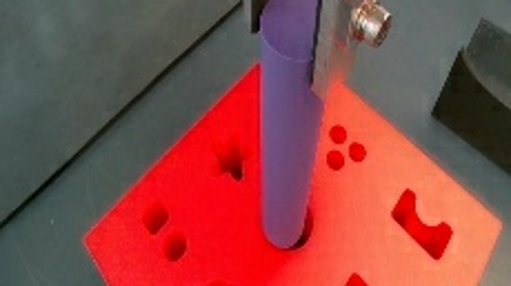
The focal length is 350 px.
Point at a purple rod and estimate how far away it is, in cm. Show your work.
Pixel: (292, 114)
Endpoints: (264, 119), (322, 119)
Apparent span = 322 - 264 = 58 px
Physical span ≈ 2.8 cm
Depth = focal length · physical span / apparent span = 350 · 2.8 / 58 = 16.9 cm
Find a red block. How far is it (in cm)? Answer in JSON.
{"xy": [392, 262], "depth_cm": 25.7}
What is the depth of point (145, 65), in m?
0.389
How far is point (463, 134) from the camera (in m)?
0.362
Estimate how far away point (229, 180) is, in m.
0.288
